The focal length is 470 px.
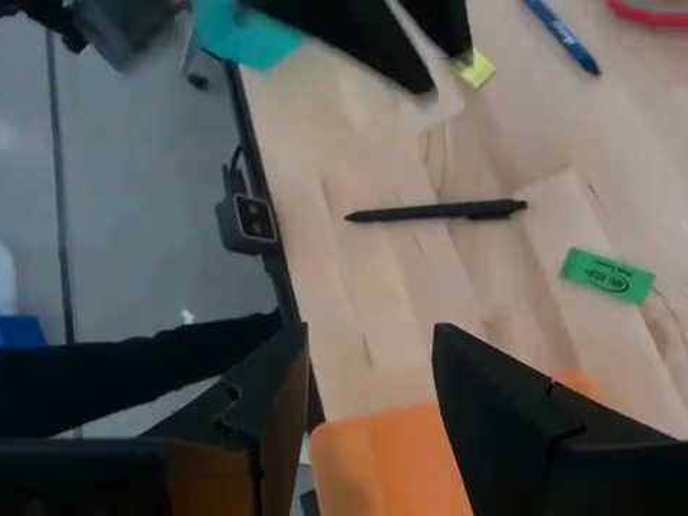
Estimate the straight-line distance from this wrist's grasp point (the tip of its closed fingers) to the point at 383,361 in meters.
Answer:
0.253

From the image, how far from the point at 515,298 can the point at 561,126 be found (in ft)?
0.394

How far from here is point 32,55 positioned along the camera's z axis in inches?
106.65

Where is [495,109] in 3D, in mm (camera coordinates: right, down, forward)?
(110, -108, 341)

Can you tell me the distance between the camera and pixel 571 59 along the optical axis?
0.319 meters

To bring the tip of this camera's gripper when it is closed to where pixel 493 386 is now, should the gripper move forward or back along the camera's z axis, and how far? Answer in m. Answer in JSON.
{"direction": "back", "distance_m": 0.034}

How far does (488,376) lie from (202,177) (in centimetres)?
185.2

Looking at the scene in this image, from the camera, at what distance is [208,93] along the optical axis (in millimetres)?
1851

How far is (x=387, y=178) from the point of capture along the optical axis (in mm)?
379

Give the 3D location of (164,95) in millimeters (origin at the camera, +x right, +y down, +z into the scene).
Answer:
(-788, -711, 2007)

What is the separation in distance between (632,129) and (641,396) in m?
0.163

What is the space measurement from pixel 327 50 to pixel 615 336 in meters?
0.335

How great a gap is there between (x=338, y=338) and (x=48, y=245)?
8.106ft

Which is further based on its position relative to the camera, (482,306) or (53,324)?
(53,324)

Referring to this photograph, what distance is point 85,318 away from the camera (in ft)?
6.813

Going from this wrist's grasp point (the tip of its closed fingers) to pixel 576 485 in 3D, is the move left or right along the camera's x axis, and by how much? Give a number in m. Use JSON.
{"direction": "right", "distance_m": 0.021}

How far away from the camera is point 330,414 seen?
1.216ft

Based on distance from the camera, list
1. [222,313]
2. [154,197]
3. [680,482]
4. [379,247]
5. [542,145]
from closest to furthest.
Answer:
[680,482] < [542,145] < [379,247] < [222,313] < [154,197]

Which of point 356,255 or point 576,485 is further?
point 356,255

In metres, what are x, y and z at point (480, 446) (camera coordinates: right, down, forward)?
(0.024, 0.033, 0.081)

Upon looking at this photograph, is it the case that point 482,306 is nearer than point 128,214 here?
Yes

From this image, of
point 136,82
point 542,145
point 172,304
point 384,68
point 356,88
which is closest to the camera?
point 384,68

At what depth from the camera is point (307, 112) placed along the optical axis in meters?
0.435

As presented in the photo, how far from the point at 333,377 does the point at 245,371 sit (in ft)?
1.007

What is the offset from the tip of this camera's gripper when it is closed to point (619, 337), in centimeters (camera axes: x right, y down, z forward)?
(15.8, 2.8, 17.2)

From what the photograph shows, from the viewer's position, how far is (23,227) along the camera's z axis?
2.480m

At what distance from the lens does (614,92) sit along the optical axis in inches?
11.93
